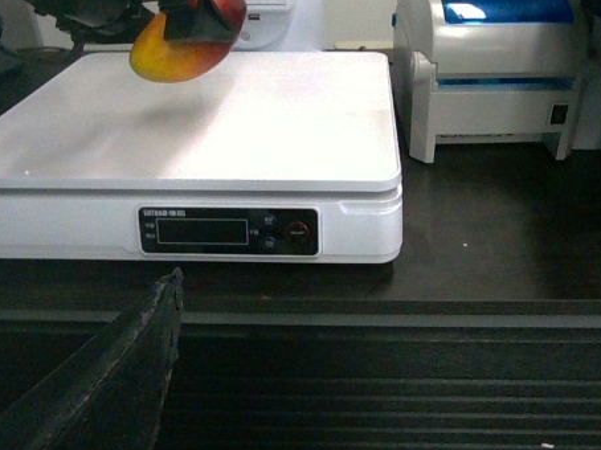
Along the approach vector, what's the offset from the TCP to the mango? Reply in plain English.
Answer:
The mango lies ahead of the gripper tips, along the gripper axis, by 29.9 centimetres.
If the hand keeps moving straight where it points, how far until the fingertips are level with the scale? Reply in plain English.
Answer:
The axial distance from the jaws to the scale is 33.7 centimetres.
Can you see if the scale is left of the fingertips? Reply YES or NO.
Answer:
YES.
Relative to where the hand is now, is the mango left or right? Reply in plain English.
Answer:
The mango is positioned to the gripper's left.
